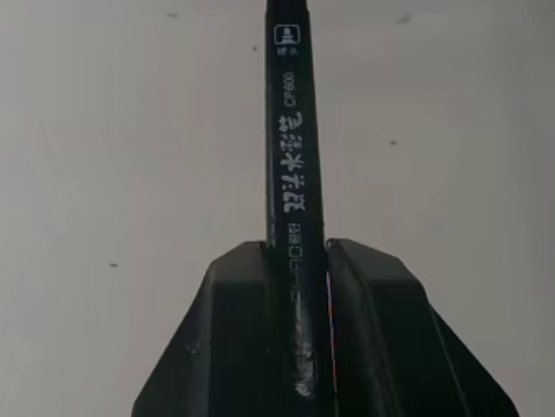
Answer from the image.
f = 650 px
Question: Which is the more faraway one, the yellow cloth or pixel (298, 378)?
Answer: yellow cloth not found

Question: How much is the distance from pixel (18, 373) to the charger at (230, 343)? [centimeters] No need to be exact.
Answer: not in frame

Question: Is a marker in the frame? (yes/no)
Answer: yes

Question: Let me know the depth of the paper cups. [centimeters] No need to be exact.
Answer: not found

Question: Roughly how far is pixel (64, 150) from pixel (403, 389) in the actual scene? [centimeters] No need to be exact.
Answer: 18 cm

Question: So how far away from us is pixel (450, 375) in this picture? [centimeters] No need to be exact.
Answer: 7 cm

